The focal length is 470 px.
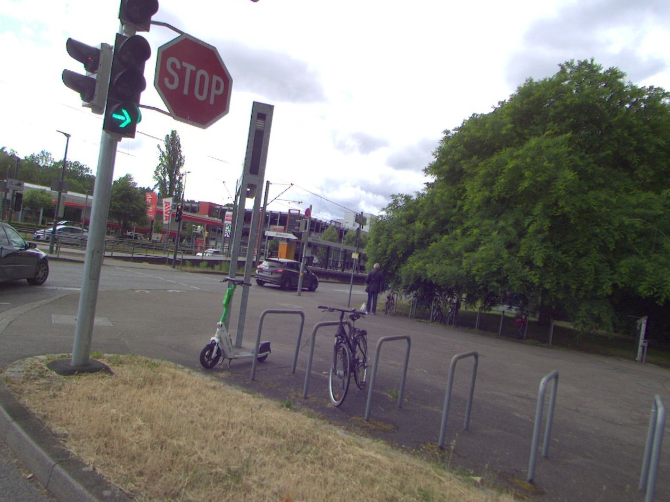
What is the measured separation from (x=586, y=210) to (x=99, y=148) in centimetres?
1599

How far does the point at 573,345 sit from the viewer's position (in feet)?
55.3

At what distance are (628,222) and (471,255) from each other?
539 centimetres

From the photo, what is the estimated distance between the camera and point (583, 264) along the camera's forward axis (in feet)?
51.1

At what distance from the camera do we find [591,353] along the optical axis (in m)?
15.8

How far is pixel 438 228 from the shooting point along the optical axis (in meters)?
19.8

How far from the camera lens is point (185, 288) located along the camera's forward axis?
16979 millimetres

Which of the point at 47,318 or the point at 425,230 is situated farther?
the point at 425,230

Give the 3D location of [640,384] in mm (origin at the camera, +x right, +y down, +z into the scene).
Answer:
(6725, 2834, 10514)

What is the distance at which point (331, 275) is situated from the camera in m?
47.9

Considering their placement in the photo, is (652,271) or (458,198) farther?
(458,198)

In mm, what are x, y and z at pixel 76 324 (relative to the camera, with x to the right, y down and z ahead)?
(-4332, 1183, 7570)

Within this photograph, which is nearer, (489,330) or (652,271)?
(652,271)

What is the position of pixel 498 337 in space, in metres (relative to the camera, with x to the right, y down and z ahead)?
(5.50, 2.84, 15.93)

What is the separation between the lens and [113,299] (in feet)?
34.9

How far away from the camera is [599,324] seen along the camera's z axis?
51.6ft

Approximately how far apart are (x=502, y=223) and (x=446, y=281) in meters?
2.67

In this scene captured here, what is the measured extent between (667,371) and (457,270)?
644cm

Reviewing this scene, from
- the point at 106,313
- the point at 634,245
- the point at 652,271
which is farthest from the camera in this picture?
the point at 634,245

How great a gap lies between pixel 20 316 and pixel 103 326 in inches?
51.7

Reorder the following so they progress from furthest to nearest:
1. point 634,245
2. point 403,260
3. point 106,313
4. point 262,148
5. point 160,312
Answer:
1. point 403,260
2. point 634,245
3. point 160,312
4. point 106,313
5. point 262,148

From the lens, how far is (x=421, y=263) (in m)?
17.3

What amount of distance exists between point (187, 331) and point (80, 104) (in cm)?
478
